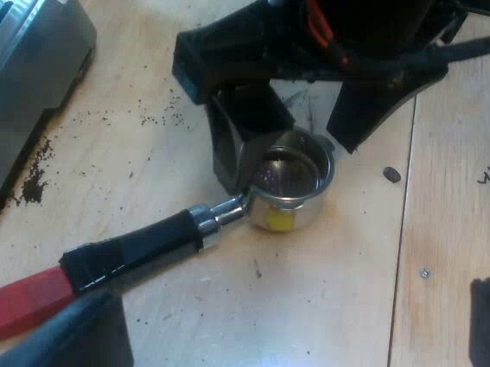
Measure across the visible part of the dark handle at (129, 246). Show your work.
Physical size ~ 1.9 cm
Edges: (125, 234), (136, 267)
Size in pixels = sqrt((136 - 125)**2 + (267 - 234)**2) = 35 px
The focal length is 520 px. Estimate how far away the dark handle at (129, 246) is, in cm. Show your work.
Distance = focal length * physical size / size in pixels = 520 * 1.9 / 35 = 28.2 cm
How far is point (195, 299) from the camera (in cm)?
29.6
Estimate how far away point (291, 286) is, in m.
0.304
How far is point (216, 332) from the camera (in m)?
0.288
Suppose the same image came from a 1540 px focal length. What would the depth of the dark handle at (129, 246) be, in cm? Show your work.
Distance = focal length * physical size / size in pixels = 1540 * 1.9 / 35 = 83.6 cm
